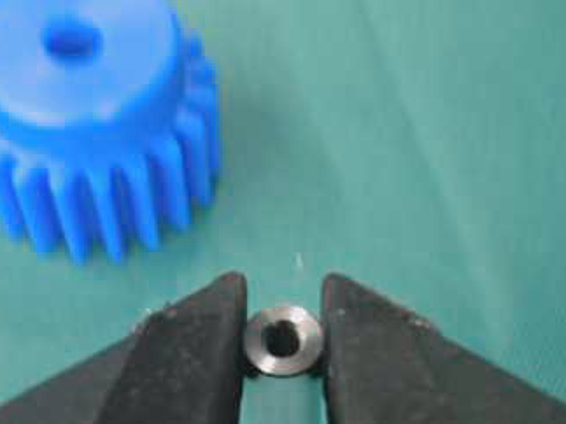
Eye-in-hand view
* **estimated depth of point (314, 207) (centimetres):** 29
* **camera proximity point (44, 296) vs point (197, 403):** point (197, 403)
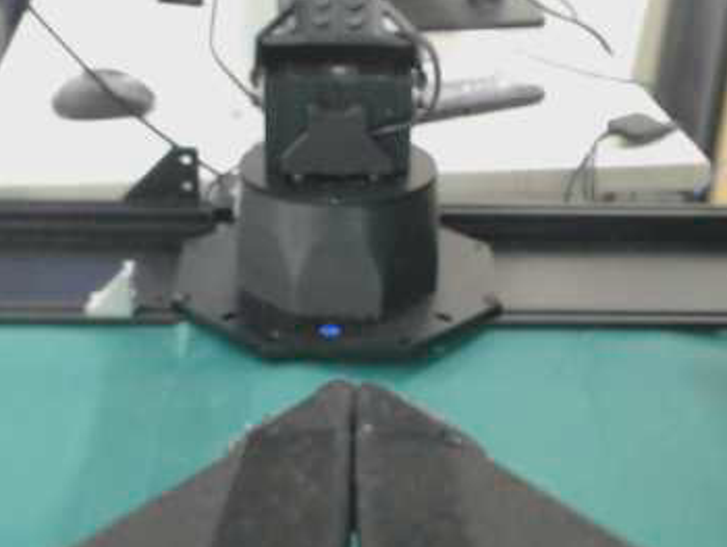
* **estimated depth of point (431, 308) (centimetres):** 80
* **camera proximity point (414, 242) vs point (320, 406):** point (320, 406)
